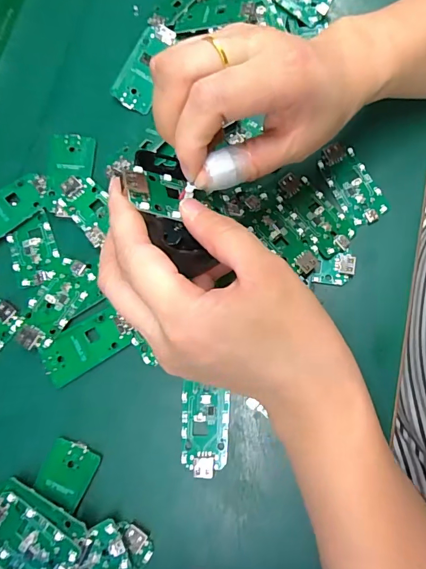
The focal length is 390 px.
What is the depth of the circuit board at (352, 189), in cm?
28.8
